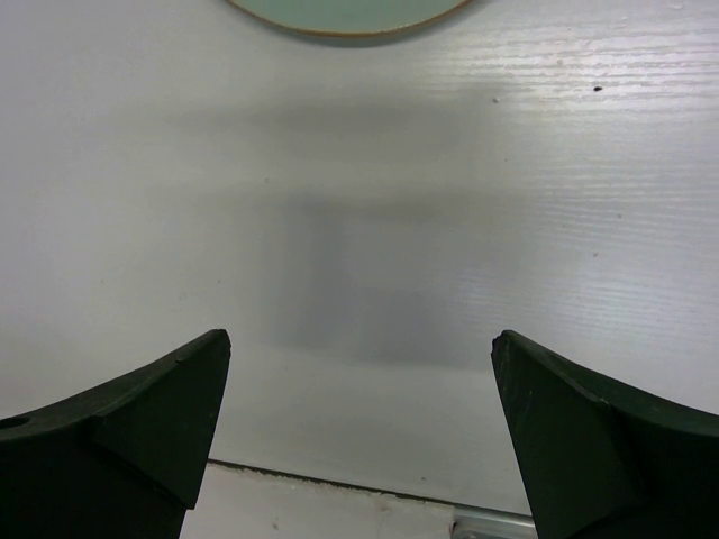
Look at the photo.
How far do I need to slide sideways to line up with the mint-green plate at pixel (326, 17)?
1.4 cm to the left

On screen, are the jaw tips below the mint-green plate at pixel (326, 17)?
yes

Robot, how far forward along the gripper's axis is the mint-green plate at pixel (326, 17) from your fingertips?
12.3 cm

